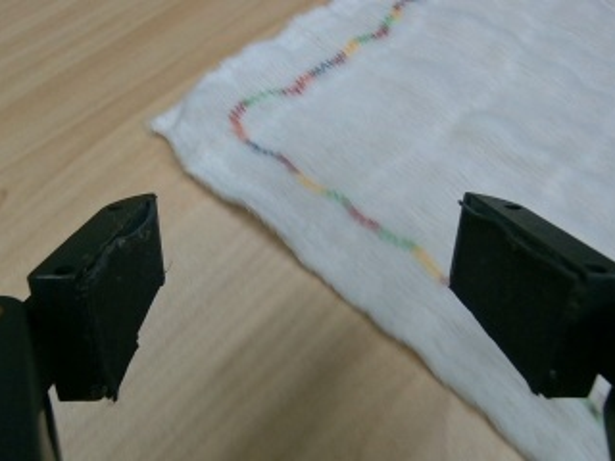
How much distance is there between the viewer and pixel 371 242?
0.499 feet

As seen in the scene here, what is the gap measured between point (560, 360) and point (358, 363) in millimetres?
74

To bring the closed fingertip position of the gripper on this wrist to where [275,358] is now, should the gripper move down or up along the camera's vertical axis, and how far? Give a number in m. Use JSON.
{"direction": "down", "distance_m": 0.034}

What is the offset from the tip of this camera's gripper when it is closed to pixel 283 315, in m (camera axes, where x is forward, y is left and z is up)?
(0.025, 0.011, -0.022)

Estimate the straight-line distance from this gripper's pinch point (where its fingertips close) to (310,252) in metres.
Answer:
0.036

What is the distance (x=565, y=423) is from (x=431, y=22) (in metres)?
0.183

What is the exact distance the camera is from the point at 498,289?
0.260 ft

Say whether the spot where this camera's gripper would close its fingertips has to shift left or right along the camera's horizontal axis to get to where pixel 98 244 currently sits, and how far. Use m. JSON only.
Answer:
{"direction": "left", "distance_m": 0.040}

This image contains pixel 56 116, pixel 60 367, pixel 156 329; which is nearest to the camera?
pixel 60 367

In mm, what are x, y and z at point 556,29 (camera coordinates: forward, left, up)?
(214, -123, 100)

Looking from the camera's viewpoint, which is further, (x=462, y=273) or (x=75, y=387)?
(x=462, y=273)

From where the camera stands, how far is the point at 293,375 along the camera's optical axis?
12.9 cm

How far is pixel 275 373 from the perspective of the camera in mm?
129

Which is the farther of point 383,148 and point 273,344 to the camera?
point 383,148

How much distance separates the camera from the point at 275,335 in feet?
0.443

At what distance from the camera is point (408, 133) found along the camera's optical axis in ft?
0.581

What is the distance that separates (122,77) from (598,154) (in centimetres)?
20.7

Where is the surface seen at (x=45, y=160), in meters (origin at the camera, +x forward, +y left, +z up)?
(0.161, 0.106, 0.028)

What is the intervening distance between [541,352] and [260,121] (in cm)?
13.8

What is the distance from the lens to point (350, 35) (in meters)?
0.204

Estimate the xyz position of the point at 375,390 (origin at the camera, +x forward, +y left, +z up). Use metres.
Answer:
(0.129, -0.021, -0.049)

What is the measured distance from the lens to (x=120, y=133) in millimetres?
169

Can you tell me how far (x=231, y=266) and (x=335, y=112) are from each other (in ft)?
0.271

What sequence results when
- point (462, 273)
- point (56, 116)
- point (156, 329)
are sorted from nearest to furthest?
point (462, 273)
point (156, 329)
point (56, 116)

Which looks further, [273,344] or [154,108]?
[154,108]

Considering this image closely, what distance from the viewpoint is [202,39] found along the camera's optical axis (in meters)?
0.199

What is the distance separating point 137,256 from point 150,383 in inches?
2.47
